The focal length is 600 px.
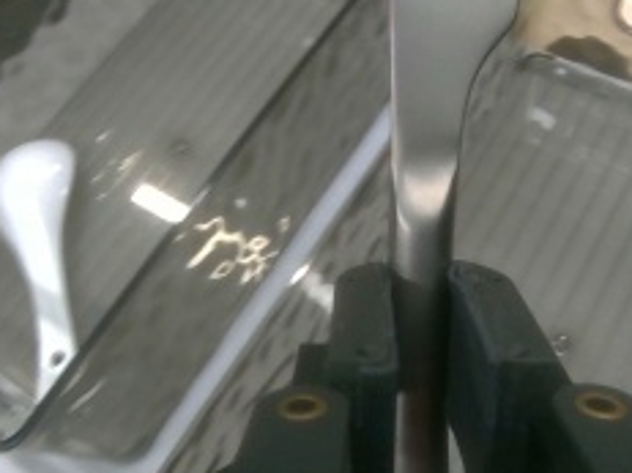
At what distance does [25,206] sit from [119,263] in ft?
0.158

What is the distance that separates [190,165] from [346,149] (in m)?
0.077

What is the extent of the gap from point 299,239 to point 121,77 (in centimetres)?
13.8

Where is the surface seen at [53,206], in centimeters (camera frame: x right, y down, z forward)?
(-11.7, -1.3, 27.8)

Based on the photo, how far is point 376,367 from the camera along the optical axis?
7.0 cm

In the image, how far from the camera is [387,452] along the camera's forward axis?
7.0 cm

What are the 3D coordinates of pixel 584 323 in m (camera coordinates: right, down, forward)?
(0.106, 0.035, 0.225)

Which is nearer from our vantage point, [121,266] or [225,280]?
[225,280]

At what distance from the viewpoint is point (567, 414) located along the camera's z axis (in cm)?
6.3

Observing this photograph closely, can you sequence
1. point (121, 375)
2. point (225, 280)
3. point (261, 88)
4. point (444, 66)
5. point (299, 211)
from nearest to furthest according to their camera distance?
point (444, 66) < point (121, 375) < point (225, 280) < point (299, 211) < point (261, 88)

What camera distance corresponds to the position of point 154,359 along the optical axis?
21.0 centimetres

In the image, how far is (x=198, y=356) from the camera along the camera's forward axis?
0.237 metres

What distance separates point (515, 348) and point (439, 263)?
0.021 metres

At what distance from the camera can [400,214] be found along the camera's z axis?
89 millimetres

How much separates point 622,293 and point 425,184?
17.8cm

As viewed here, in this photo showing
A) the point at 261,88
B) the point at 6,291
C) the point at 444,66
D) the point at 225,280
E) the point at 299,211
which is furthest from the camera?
the point at 261,88

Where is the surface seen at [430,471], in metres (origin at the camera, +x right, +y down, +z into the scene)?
(0.018, 0.036, 0.089)

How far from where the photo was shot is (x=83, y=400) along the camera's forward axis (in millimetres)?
185

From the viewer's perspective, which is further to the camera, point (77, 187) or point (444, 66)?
point (77, 187)

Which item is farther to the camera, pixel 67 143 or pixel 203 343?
pixel 67 143

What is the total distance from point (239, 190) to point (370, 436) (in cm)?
14.9

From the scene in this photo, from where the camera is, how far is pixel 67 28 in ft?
1.000

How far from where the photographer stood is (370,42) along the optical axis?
0.801 ft
